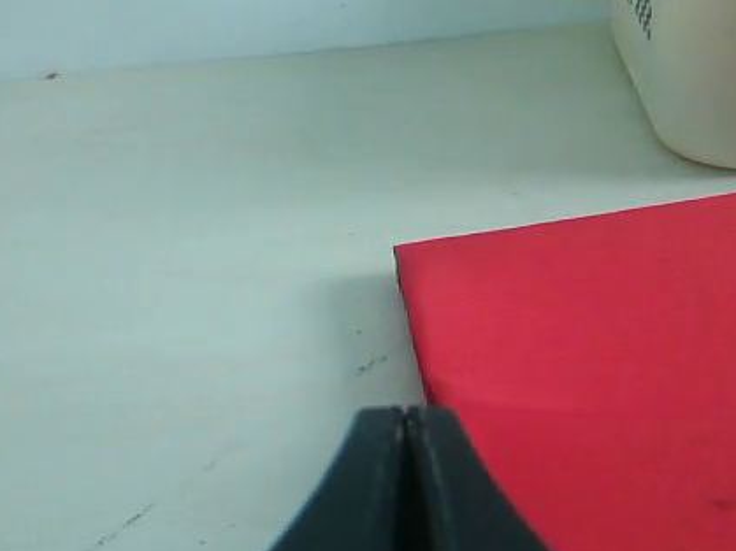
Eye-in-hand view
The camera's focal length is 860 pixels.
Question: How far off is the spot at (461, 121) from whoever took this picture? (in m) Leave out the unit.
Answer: 0.550

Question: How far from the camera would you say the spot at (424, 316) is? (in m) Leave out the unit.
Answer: 0.380

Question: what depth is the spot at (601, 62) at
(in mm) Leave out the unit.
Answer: 596

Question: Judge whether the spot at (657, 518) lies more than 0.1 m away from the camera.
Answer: Yes

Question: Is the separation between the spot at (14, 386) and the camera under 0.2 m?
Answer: No

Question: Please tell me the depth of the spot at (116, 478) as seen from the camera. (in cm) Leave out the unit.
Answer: 34.7

